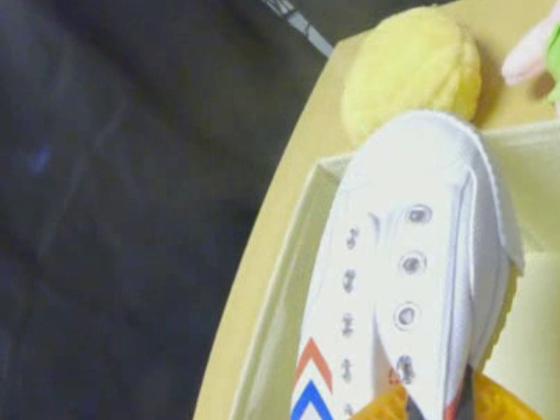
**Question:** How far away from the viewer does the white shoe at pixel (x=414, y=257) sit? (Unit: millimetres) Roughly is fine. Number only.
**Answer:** 135

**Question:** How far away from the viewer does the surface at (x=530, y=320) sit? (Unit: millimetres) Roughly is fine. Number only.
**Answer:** 289

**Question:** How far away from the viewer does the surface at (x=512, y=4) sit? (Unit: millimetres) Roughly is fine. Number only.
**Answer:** 489

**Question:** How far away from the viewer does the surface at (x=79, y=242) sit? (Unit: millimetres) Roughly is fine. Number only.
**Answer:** 633

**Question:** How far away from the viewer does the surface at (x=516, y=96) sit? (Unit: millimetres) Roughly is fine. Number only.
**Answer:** 414

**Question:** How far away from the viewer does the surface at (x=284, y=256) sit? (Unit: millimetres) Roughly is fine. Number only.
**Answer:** 281

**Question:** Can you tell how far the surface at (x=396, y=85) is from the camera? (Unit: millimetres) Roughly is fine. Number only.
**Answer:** 425

